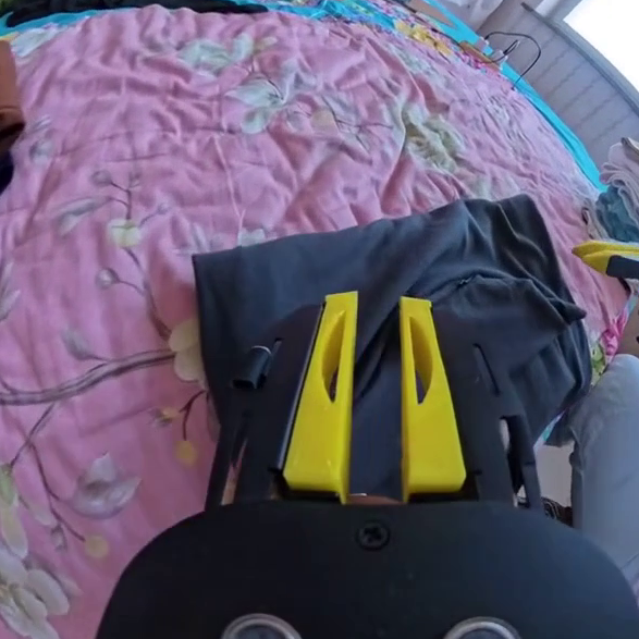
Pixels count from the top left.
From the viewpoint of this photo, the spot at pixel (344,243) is 26.0 centimeters away.
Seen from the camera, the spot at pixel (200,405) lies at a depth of 19.9 centimeters.
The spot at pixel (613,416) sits 32.2 centimeters from the camera.
